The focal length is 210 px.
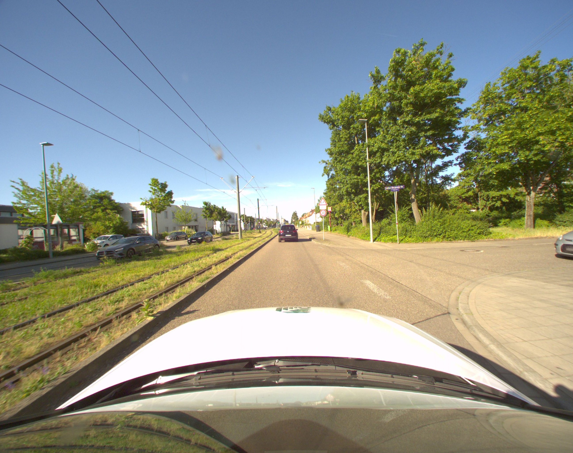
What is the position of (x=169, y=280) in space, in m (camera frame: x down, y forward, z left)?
(1.59, 6.23, 3.52)

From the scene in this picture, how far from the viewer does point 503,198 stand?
34.3m

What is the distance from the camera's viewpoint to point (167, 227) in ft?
150

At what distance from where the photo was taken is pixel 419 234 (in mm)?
14258

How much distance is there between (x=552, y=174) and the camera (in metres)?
18.2

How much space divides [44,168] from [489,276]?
25.7 m

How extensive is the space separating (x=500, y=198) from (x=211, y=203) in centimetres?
5104

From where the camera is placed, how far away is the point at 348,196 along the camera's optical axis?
1890 cm

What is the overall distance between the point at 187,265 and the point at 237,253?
3097 millimetres

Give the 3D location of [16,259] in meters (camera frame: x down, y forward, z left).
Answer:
(2.20, 14.12, 18.06)

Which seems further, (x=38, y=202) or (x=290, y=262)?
(x=38, y=202)

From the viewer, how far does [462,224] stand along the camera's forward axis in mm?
14072

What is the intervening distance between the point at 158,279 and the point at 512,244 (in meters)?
17.1

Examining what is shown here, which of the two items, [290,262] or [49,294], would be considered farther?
[290,262]

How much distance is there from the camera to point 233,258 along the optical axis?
9.92 meters

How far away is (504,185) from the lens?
15.3 metres

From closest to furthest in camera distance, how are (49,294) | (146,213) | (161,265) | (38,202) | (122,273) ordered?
1. (49,294)
2. (122,273)
3. (161,265)
4. (38,202)
5. (146,213)

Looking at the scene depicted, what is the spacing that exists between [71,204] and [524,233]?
34828 millimetres

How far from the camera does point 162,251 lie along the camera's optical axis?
47.0ft

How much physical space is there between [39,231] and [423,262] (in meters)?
36.8

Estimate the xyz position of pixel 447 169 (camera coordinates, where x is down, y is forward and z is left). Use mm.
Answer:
(-5083, 19668, -14431)

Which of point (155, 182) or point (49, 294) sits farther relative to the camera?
point (155, 182)

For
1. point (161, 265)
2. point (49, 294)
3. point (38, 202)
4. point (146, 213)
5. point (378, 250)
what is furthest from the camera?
point (146, 213)
